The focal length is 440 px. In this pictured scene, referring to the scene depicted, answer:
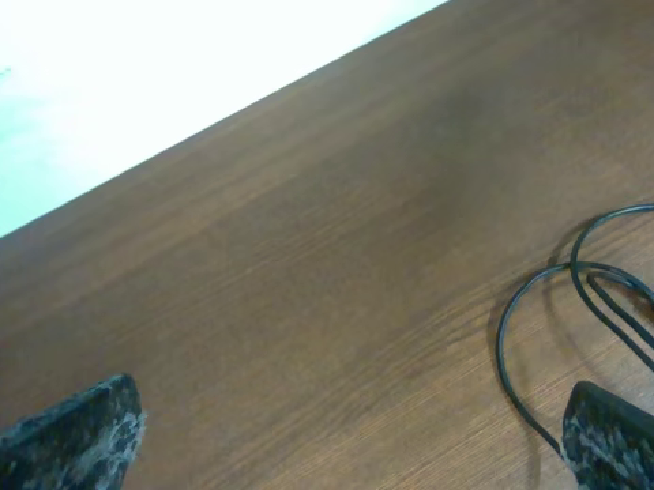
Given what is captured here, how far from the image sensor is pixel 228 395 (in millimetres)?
428

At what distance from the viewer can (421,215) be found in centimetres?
47.2

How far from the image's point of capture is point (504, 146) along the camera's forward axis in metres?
0.490

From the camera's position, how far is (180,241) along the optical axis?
52.7 cm

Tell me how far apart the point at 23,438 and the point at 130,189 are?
564mm

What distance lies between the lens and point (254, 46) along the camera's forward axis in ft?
1.816

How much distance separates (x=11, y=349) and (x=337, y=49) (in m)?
0.536

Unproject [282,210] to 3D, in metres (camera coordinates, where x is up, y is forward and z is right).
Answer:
(0.040, 0.516, -0.050)

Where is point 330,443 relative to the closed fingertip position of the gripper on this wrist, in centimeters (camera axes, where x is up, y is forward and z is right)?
(-13.9, 29.0, -0.3)

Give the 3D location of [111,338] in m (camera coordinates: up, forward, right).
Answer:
(-0.099, 0.487, -0.228)

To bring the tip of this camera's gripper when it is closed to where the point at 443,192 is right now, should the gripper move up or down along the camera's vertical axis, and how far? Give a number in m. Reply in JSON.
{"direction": "up", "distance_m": 0.091}

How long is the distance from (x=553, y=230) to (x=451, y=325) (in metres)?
0.145

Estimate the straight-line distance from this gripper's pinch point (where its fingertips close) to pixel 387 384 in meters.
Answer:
0.320

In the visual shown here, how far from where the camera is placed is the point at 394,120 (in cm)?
54.3

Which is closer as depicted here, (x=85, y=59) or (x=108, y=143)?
(x=85, y=59)

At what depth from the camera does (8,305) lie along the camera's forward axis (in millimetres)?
539

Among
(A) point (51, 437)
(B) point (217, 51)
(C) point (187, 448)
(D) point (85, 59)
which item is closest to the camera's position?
(A) point (51, 437)

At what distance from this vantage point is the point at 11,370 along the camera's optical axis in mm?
495

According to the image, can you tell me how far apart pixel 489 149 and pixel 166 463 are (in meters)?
0.459

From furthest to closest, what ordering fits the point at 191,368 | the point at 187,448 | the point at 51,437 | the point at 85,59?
the point at 85,59 → the point at 191,368 → the point at 187,448 → the point at 51,437

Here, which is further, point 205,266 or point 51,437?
point 205,266

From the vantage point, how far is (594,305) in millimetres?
387

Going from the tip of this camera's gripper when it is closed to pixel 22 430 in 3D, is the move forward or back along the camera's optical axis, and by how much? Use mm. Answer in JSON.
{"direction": "back", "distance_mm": 24}

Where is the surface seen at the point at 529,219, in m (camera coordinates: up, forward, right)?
(0.026, 0.441, 0.209)

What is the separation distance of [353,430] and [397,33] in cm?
52.3

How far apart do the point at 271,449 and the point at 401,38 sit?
53.9 cm

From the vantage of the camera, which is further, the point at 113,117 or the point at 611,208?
the point at 113,117
